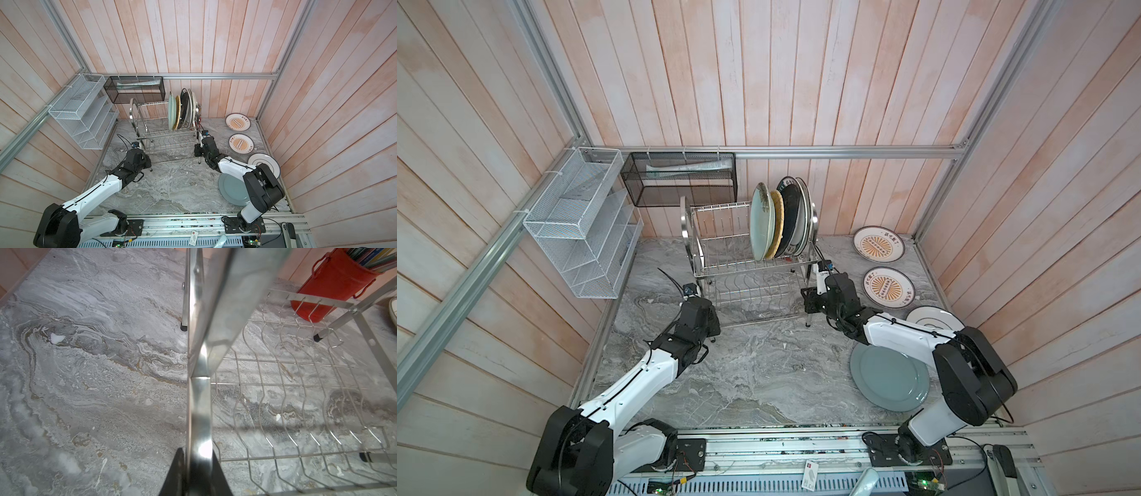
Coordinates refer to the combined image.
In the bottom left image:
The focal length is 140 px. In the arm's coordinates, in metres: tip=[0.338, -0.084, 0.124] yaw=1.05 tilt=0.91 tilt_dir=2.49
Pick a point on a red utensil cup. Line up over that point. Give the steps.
Red utensil cup: at (331, 286)
Going straight down, the gripper lands at: (193, 456)
Gap right in the image ≈ 0.288 m
Gap up in the image ≈ 0.274 m
Image right, in the arm's axes = (cos(yaw), sin(yaw)) = (cos(1.05), sin(1.05)) = (0.498, 0.867)
Image up, in the arm's axes = (-sin(yaw), cos(yaw)) = (-0.867, 0.498)
Move = gap right * image right + gap up * image up = 0.288 * (0.498, 0.867) + 0.274 * (-0.867, 0.498) = (-0.094, 0.386) m
Goal = tip + move = (0.338, -0.084) + (-0.094, 0.386) = (0.244, 0.302) m
Distance to move = sqrt((-0.094)^2 + 0.386^2) = 0.397 m
Lined up already (within 0.02 m)? 0.397 >= 0.02, so no
